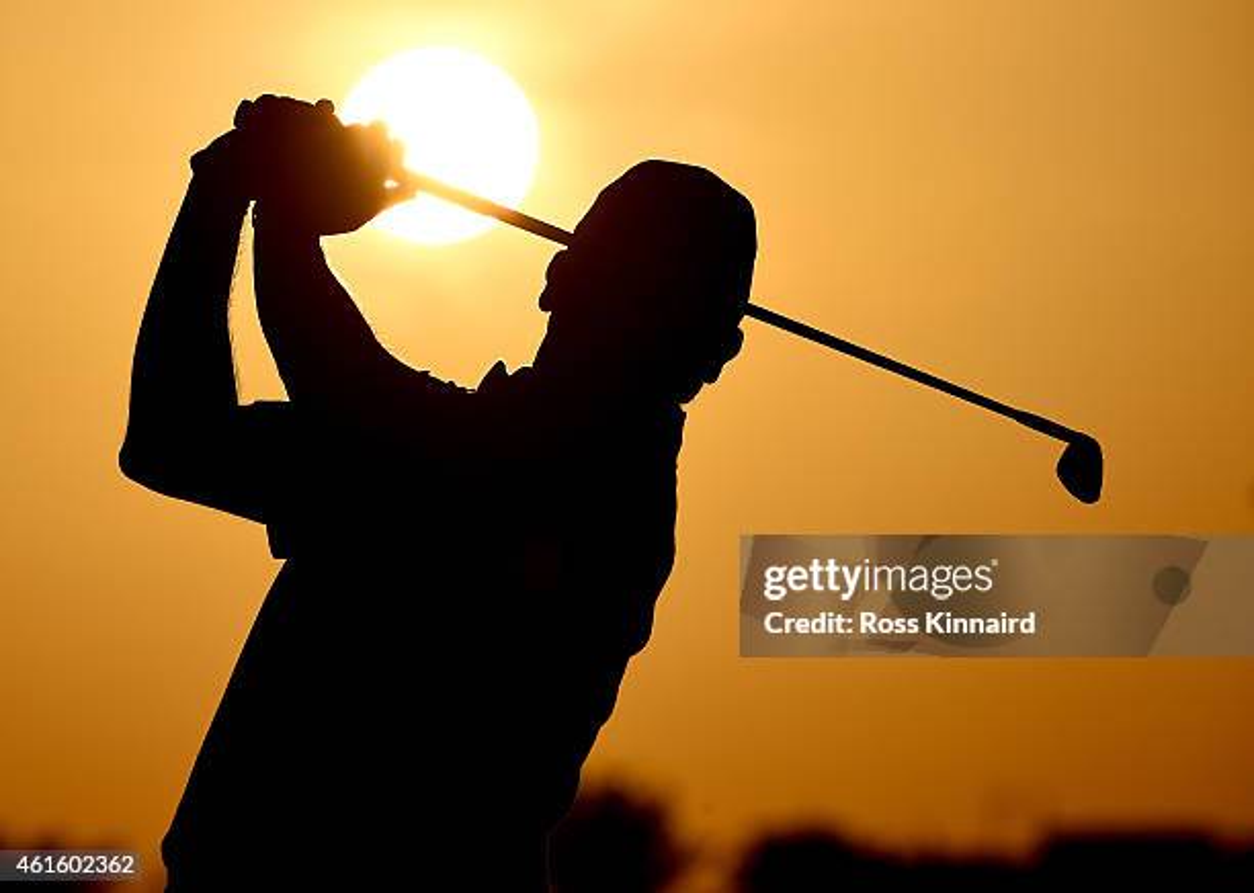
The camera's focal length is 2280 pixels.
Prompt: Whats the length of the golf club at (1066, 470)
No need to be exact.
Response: In real life, the golf club at (1066, 470) is about 89 cm long.

